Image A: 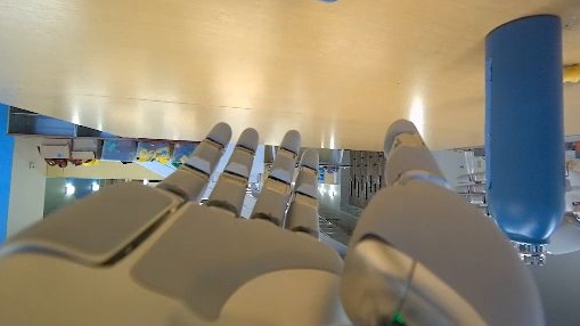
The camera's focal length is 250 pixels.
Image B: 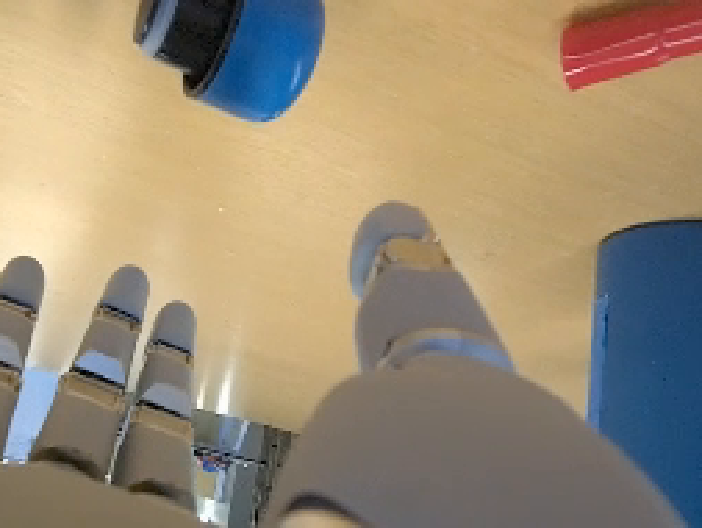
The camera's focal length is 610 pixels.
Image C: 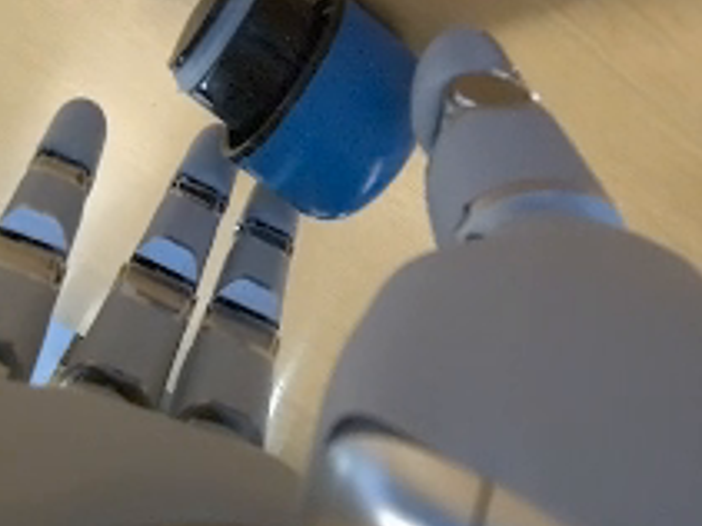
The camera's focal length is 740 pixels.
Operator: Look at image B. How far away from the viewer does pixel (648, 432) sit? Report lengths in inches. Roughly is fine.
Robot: Pixel (648, 432) has a depth from the camera of 12 in.
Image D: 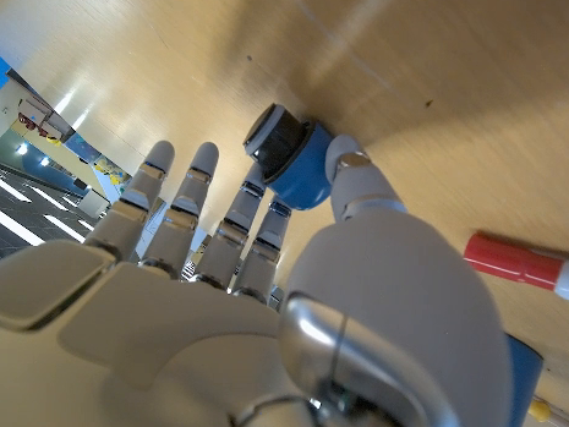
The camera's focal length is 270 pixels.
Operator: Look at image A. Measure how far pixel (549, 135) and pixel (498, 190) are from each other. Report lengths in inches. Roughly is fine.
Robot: Taking depth into account, pixel (549, 135) and pixel (498, 190) are 3 in apart.
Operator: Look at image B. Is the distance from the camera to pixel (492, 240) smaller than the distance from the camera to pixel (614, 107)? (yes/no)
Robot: no
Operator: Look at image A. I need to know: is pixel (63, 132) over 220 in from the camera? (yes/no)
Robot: no
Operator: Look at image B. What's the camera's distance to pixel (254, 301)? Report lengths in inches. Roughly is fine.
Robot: The distance between the lens and pixel (254, 301) is 20 in.
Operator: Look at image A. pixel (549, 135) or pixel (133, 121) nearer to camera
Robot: Of pixel (549, 135) and pixel (133, 121), the shallower in depth is pixel (549, 135).
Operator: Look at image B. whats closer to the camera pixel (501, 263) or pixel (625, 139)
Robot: Between pixel (625, 139) and pixel (501, 263), the nearer to the camera turns out to be pixel (625, 139).
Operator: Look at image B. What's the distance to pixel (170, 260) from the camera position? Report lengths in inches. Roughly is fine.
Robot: The depth of pixel (170, 260) is 17 in.
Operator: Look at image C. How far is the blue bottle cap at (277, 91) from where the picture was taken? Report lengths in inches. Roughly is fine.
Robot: From where the picture was taken, the blue bottle cap at (277, 91) is about 6 in away.
